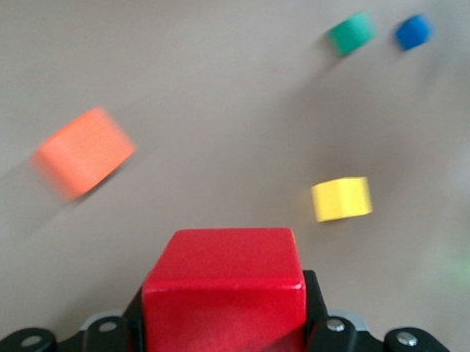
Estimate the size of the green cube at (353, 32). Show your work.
Actual span ≈ 7.0 cm
Opposite edges: (334, 44), (370, 23)
Span in the image = √((370 − 334)² + (44 − 23)²) = 42 px
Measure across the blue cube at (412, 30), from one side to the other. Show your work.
Actual span ≈ 5.5 cm
Opposite edges: (407, 20), (419, 44)
Span in the image = √((419 − 407)² + (44 − 20)²) = 27 px
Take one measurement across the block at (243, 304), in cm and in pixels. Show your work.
Actual span ≈ 4.7 cm
Opposite edges: (143, 304), (305, 304)
Span in the image = 305 − 143 = 162 px
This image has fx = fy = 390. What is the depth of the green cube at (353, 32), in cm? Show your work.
Distance = focal length × actual span ÷ span in the image = 390 × 7.0 ÷ 42 = 65.0 cm
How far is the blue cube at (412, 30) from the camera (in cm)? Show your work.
Distance = focal length × actual span ÷ span in the image = 390 × 5.5 ÷ 27 = 79.4 cm
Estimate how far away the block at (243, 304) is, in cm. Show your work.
Distance = focal length × actual span ÷ span in the image = 390 × 4.7 ÷ 162 = 11.3 cm
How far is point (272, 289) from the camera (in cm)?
11.0
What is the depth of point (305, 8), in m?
0.645
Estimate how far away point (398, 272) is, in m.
0.611
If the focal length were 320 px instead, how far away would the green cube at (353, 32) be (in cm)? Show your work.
Distance = focal length × actual span ÷ span in the image = 320 × 7.0 ÷ 42 = 53.3 cm
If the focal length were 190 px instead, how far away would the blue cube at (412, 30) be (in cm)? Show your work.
Distance = focal length × actual span ÷ span in the image = 190 × 5.5 ÷ 27 = 38.7 cm
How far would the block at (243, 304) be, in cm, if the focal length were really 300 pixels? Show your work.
Distance = focal length × actual span ÷ span in the image = 300 × 4.7 ÷ 162 = 8.7 cm
